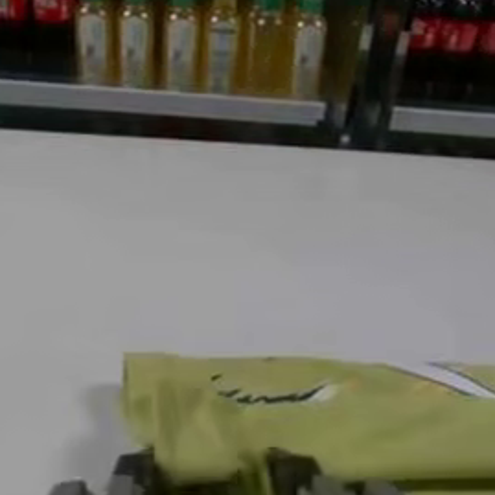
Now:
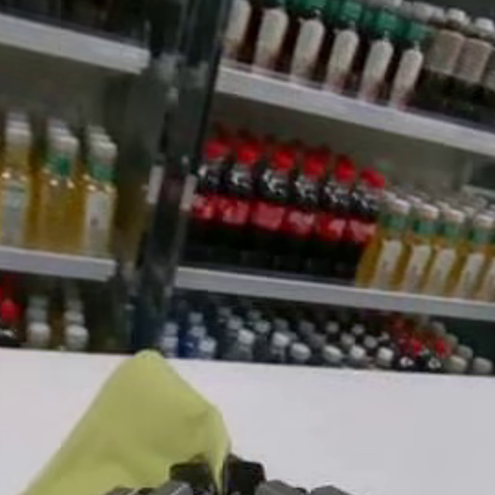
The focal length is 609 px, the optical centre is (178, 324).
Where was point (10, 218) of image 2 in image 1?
[219, 63]
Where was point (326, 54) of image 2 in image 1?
out of view
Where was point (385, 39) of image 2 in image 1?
out of view
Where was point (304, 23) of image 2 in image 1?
out of view
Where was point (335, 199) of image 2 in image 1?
out of view
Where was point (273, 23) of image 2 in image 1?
out of view
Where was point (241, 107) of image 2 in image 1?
out of view
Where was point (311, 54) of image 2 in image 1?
out of view
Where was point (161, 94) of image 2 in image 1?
out of view
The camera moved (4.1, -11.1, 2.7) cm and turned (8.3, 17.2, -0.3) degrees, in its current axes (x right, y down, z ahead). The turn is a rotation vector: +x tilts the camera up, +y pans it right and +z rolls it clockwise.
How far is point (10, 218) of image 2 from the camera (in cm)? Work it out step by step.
Same point in image 1: (219, 63)
Lens distortion: small
Without the rotation = (219, 63) rotated by (-8.3, -17.2, 0.3) degrees = (37, 157)
Disparity in y = 157 − 218 = -61 px
Pixels from centre = 157 − 324 = -167 px
Depth = (focal length × move down − pixels from centre × move ahead) ÷ disparity = (609 × (-11.1) − (-167) × 2.7) ÷ (-61) = (-6759.9 − (-450.9)) ÷ (-61) = -6309 ÷ (-61) = 103.4 cm
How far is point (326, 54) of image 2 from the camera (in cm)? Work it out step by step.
Same point in image 1: out of view, so can't triangulate
Depth ≈ 111.5 cm
